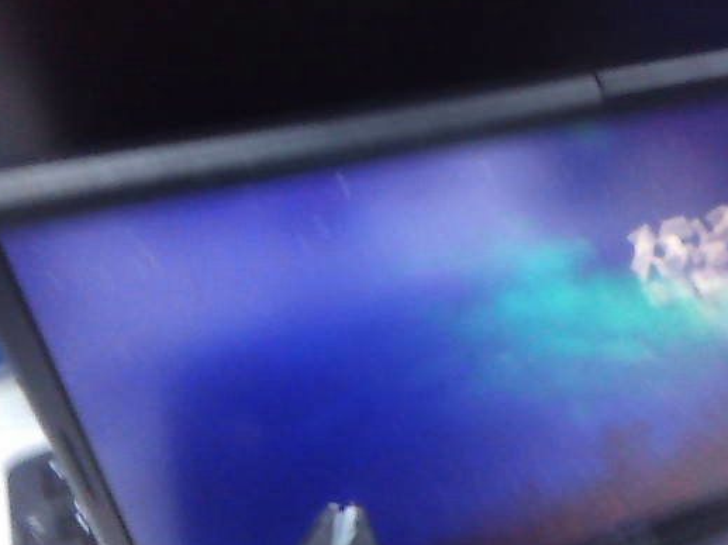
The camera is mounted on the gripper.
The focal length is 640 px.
(1) Could you figure out which of point (325, 162) and point (202, 99) is farther away? Return JSON.
Solution: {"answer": "point (202, 99)"}
(2) Next: point (342, 76) or point (580, 387), which is closer to the camera? Return JSON.
Solution: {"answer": "point (580, 387)"}
(3) Which is further off, point (375, 47) or point (142, 218)? Return JSON.
Solution: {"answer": "point (375, 47)"}
(4) Between point (325, 162) and point (342, 76), what's the distance? (Unit: cm) No need to be exact. Return JSON.
Solution: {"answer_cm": 12}
(5) In this picture, how far from the camera is point (527, 506)? (Unit: cm) No need to be exact. Return JSON.
Solution: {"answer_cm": 23}
